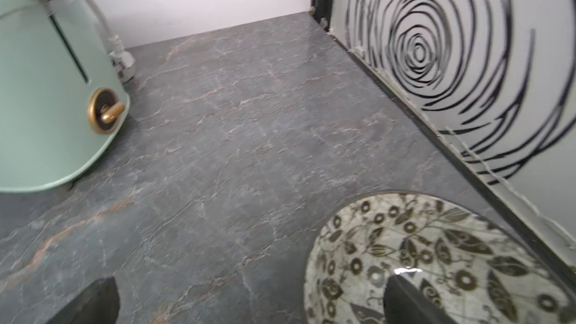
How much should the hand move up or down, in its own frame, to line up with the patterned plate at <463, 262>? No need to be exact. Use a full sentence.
The TCP, moving up or down in the gripper's frame to center on the patterned plate at <463, 262>, needs to go 4 centimetres down.
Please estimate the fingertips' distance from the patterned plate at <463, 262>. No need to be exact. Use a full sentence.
The patterned plate at <463, 262> lies roughly 13 centimetres from the fingertips.
